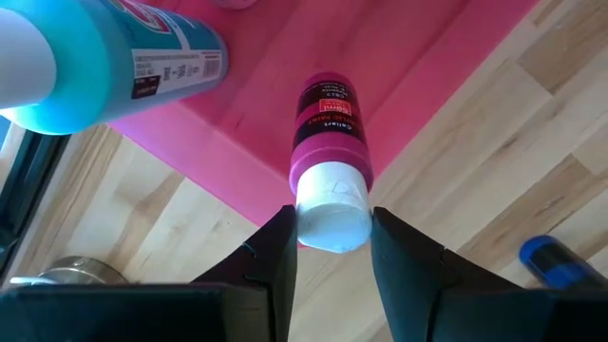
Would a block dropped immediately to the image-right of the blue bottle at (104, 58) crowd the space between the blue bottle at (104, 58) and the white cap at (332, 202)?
Yes

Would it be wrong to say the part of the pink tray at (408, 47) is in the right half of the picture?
No

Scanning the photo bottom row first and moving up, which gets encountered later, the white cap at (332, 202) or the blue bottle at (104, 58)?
The blue bottle

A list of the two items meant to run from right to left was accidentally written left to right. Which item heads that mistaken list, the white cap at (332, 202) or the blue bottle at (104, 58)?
The blue bottle

